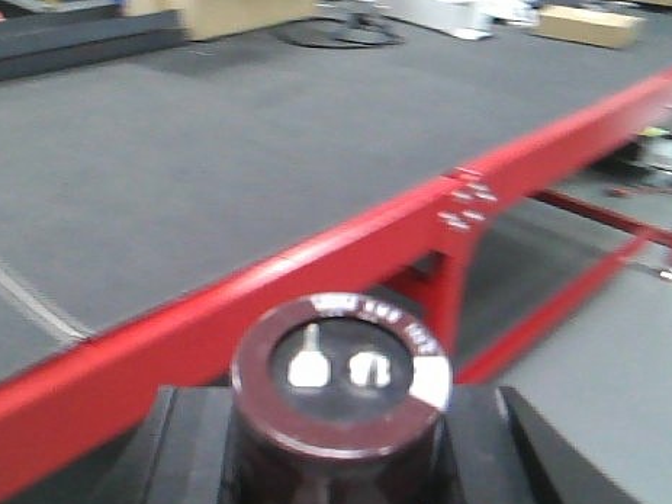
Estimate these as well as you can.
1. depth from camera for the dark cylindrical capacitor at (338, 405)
Estimated at 99 millimeters.
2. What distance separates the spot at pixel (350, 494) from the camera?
97 millimeters, roughly.
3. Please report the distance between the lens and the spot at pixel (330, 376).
102 millimeters from the camera.
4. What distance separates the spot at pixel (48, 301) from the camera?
Around 695 millimeters.
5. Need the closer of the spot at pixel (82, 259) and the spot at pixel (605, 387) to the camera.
The spot at pixel (82, 259), it seems.
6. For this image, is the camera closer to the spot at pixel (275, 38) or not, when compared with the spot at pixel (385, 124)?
No
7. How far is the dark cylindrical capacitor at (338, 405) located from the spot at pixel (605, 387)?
Just about 2680 millimeters.
